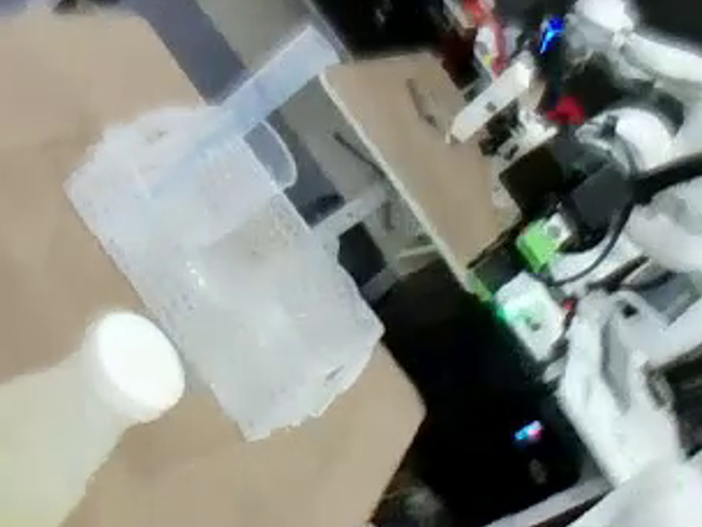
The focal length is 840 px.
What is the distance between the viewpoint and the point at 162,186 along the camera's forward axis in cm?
68.3

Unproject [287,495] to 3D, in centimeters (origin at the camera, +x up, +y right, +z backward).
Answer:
(-19.8, -5.4, -69.5)

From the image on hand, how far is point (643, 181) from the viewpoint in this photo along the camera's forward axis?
2.171ft

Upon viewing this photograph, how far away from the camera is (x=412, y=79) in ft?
7.806

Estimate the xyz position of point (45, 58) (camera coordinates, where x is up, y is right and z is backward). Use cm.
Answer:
(20.4, -29.8, -77.0)

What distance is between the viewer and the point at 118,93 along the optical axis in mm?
844

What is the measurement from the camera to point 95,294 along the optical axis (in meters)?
0.648

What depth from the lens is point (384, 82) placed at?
214.3 cm

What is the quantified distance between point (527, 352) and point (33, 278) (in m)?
1.441

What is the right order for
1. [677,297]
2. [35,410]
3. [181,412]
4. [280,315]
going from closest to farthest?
[35,410] < [181,412] < [280,315] < [677,297]

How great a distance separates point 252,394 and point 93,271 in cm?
16.5

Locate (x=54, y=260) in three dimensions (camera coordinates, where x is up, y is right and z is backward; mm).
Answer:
(5, -232, -629)

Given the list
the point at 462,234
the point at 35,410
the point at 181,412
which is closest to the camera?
the point at 35,410

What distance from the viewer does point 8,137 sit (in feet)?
2.169

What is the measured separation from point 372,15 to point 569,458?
2907mm

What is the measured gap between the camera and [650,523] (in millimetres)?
732

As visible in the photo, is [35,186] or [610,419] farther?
[610,419]

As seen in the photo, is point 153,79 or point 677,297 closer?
point 153,79

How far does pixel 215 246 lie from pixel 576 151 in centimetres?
37.7

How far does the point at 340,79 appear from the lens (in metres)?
1.873

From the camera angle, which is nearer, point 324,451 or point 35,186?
point 35,186

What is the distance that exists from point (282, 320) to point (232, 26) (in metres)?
3.151

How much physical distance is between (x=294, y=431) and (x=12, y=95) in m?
0.399
